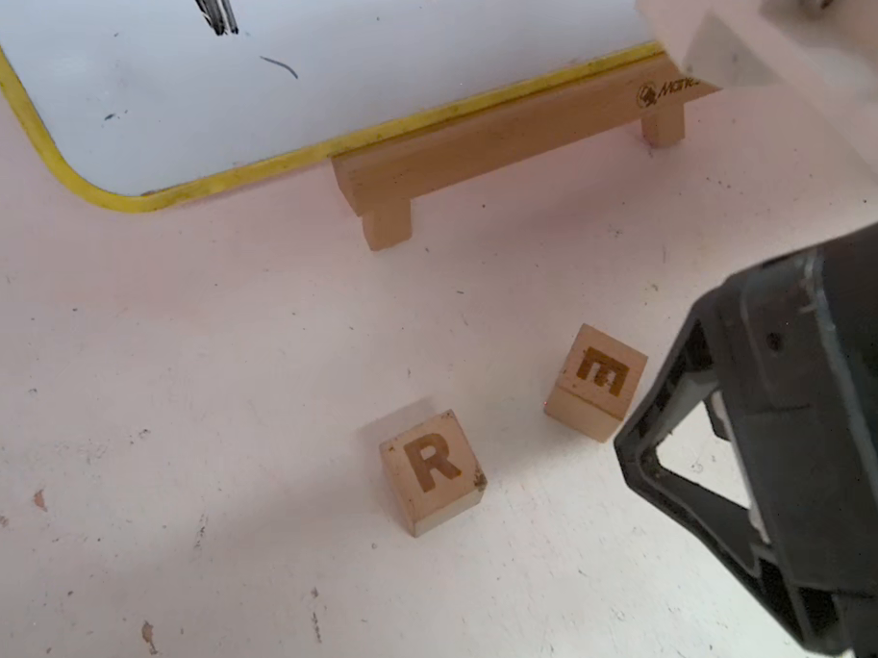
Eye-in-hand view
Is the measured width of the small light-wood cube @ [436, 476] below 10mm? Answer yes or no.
no
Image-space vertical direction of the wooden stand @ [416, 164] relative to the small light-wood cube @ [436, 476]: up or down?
up
